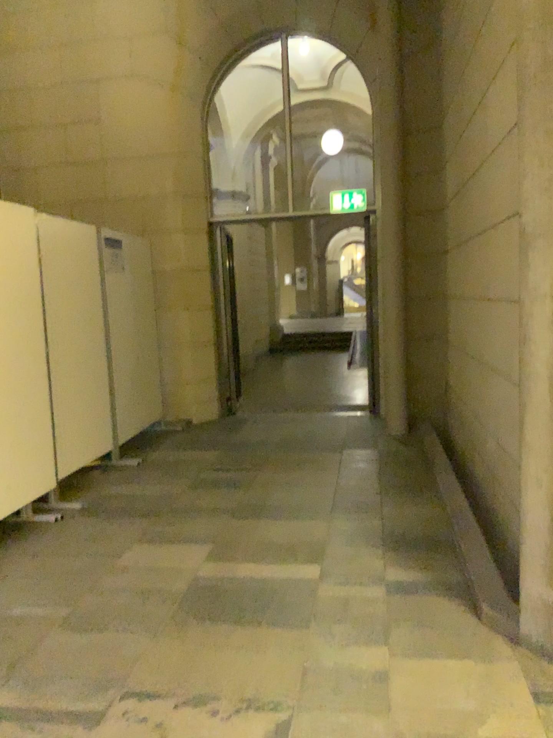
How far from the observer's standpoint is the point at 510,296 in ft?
8.71

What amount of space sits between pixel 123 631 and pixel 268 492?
176cm

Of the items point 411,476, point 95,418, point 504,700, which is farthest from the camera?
point 95,418

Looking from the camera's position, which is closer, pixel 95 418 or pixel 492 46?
pixel 492 46

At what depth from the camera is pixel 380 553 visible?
10.1 ft

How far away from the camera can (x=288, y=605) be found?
2.61 metres

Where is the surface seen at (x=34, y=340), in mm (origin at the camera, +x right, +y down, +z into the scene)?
(-1504, -129, 3840)

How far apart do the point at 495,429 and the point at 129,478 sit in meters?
2.67

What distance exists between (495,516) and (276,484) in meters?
1.60

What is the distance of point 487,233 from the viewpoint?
3.29 meters

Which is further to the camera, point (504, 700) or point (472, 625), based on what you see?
point (472, 625)

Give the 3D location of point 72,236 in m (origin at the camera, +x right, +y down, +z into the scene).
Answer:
(-1.49, -0.91, 4.50)

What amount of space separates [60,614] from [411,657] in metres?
1.47

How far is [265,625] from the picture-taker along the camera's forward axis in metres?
2.45

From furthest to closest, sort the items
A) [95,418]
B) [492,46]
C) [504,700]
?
1. [95,418]
2. [492,46]
3. [504,700]

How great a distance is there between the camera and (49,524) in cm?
368

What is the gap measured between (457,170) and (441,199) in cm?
70

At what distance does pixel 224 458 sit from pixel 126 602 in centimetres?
230

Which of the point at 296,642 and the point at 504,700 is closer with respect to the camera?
the point at 504,700

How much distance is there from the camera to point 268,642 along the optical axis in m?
2.33

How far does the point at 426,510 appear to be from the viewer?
145 inches

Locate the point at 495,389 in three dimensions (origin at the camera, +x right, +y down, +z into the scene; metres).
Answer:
(1.12, 0.14, 3.14)

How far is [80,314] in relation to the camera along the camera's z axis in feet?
15.0
